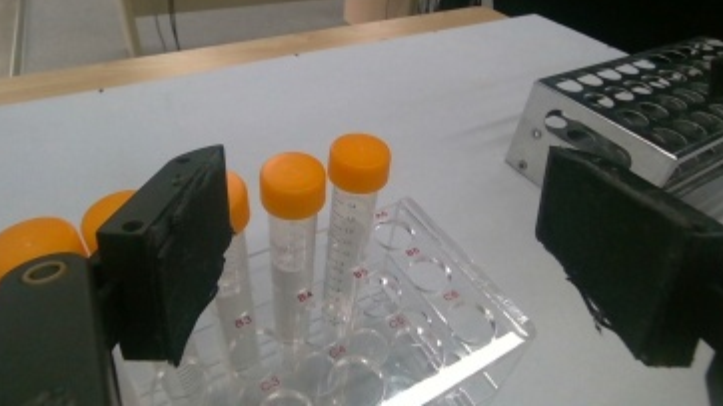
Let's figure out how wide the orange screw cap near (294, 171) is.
I'd put it at 1.9 centimeters.
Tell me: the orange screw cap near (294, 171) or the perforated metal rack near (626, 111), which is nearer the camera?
Looks like the orange screw cap.
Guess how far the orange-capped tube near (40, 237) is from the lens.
It's 10.7 centimeters away.
